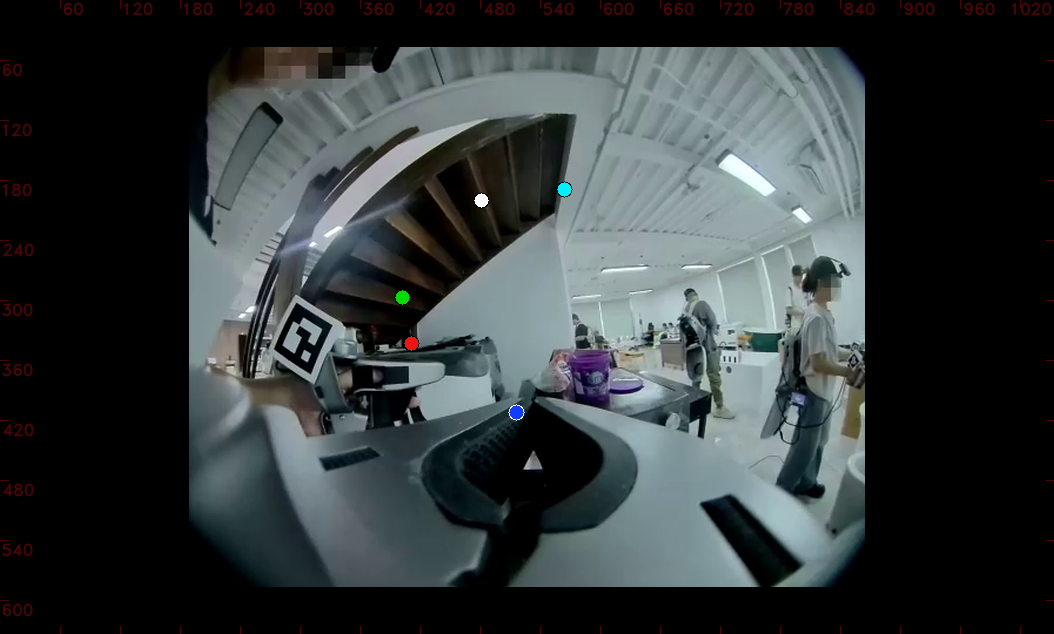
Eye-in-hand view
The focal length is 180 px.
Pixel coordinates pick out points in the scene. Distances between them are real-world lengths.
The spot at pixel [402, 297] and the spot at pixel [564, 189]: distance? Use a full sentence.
The real-world distance between the spot at pixel [402, 297] and the spot at pixel [564, 189] is approximately 183 centimeters.
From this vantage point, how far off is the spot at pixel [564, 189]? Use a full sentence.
The camera depth at the spot at pixel [564, 189] is 141 centimeters.
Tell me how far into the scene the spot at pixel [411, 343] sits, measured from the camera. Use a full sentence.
From the lens, the spot at pixel [411, 343] is about 190 centimeters away.
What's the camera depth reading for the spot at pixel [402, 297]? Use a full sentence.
The z-distance from the camera to the spot at pixel [402, 297] is 148 centimeters.
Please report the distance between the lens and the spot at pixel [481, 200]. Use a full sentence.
The z-distance from the camera to the spot at pixel [481, 200] is 114 centimeters.
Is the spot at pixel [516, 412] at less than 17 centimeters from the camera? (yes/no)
yes
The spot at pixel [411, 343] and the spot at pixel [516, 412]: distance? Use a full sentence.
A straight line from the spot at pixel [411, 343] to the spot at pixel [516, 412] would be 228 centimeters long.
